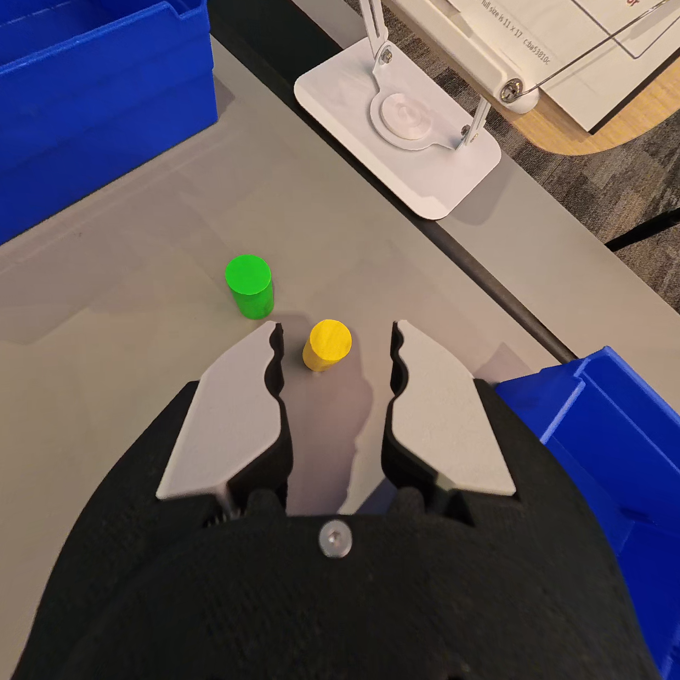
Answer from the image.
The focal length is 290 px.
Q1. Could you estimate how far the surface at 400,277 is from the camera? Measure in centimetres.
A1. Roughly 29.3 centimetres.

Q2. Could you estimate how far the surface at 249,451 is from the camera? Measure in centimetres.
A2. Roughly 7.0 centimetres.

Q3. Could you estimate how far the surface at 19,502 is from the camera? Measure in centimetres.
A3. Roughly 19.6 centimetres.

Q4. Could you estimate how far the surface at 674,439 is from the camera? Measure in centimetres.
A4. Roughly 19.9 centimetres.

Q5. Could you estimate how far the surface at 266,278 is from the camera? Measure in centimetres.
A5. Roughly 20.2 centimetres.

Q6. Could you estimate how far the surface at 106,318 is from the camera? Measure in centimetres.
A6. Roughly 23.1 centimetres.

